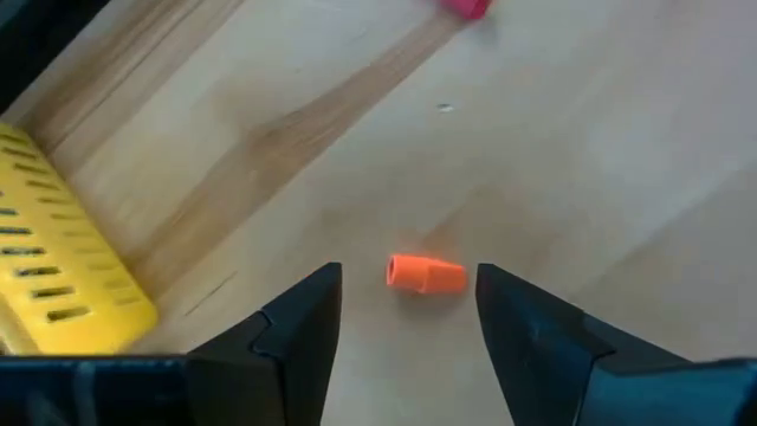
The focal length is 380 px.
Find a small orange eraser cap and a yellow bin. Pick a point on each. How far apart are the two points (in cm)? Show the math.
Small orange eraser cap: at (426, 275), depth ≈ 12.3 cm
Yellow bin: at (53, 253), depth ≈ 12.0 cm
Difference in the image plane ≈ 11.9 cm
Depth difference = 12.3 - 12.0 = 0.3 cm
Total distance = √(difference in the image plane² + depth difference²) = √(11.9² + 0.3²) = 11.9 cm
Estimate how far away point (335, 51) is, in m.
0.129
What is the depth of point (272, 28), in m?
0.132
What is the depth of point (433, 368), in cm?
12.8
